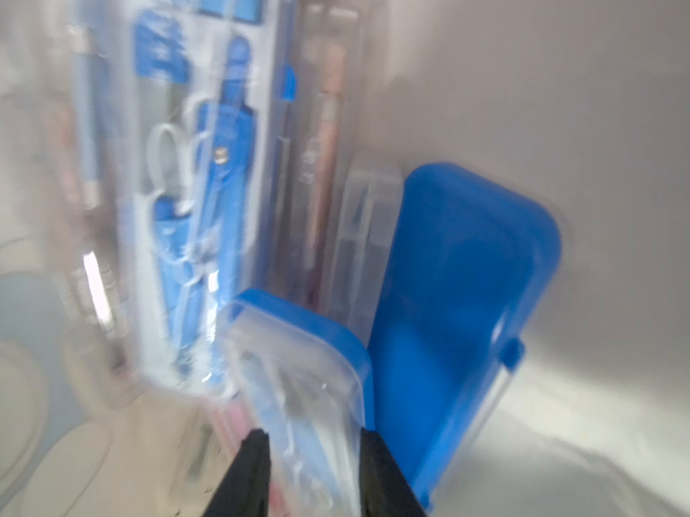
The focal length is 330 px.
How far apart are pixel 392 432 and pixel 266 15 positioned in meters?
0.131

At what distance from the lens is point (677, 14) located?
7.7 cm

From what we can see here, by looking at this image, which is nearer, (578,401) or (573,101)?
(573,101)

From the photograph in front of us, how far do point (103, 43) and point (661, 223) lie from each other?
0.527 ft

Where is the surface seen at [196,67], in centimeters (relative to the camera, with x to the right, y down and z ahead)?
(-4.3, -5.1, 9.3)

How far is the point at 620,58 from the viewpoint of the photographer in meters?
0.084

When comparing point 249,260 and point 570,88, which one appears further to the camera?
point 249,260

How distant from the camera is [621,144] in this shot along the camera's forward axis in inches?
3.48

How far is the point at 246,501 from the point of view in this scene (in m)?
0.067

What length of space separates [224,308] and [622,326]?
4.68 inches

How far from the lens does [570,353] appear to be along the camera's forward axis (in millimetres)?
112

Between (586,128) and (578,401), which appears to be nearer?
(586,128)

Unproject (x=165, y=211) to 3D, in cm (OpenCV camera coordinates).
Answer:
(-6.2, -1.5, 10.9)

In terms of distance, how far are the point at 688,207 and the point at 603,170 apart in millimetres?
18

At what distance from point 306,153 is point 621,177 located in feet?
0.296

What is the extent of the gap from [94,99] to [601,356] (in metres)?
0.178

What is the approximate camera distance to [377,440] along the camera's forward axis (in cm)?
8.9

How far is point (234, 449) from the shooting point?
0.168 m

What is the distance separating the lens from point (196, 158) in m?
0.102

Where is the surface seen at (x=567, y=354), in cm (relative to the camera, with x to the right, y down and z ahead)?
(7.0, 2.9, 11.3)

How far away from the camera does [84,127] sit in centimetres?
10.9
